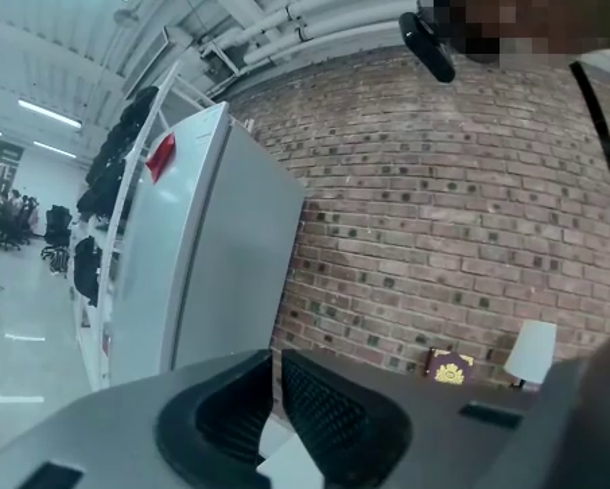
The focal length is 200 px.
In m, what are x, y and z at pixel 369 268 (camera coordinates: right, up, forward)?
(0.266, -0.098, 0.825)

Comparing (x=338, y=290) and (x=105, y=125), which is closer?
(x=338, y=290)

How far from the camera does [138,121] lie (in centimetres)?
68.5

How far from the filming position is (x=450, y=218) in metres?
0.72

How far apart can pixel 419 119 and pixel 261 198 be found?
0.82 metres

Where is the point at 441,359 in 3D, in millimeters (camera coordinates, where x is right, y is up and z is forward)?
(480, -387, 595)

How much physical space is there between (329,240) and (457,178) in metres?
0.60

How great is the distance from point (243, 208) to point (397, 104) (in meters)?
0.93

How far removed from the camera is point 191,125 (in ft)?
1.67

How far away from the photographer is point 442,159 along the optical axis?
75.6 centimetres

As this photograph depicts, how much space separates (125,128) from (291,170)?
94.9cm

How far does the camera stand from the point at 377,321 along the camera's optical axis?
77.1 centimetres

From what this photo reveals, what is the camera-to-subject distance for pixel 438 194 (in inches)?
29.52

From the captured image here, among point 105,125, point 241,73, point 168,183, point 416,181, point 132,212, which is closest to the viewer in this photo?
point 168,183

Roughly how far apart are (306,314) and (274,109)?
4.402 ft

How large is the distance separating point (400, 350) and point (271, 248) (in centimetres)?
64.3

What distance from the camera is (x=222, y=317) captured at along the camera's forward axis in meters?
0.60

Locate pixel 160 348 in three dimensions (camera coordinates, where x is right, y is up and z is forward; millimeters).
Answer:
(-359, -269, 402)

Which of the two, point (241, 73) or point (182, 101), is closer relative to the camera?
point (182, 101)

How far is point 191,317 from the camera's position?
0.49 meters

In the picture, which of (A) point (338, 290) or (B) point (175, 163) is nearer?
(B) point (175, 163)

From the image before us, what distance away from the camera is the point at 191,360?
0.50 meters

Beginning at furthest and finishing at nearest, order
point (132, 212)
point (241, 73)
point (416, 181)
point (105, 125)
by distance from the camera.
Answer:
point (105, 125), point (241, 73), point (416, 181), point (132, 212)
